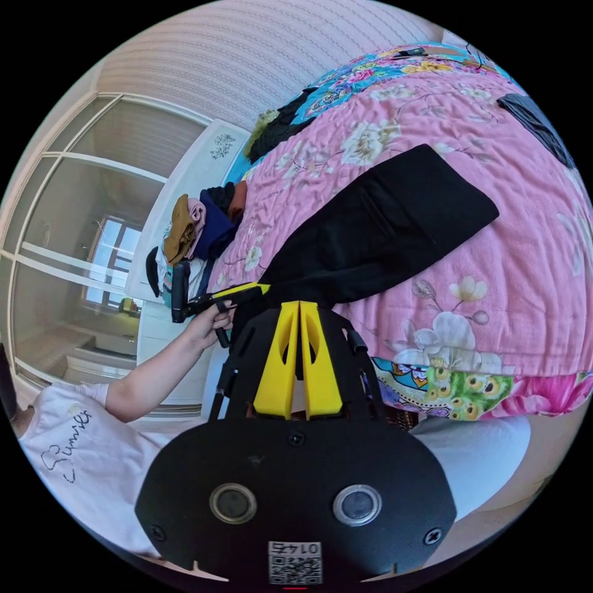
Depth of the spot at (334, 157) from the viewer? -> 37.5 cm
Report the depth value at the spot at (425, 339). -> 17.8 cm
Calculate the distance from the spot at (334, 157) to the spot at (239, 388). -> 54.7 cm
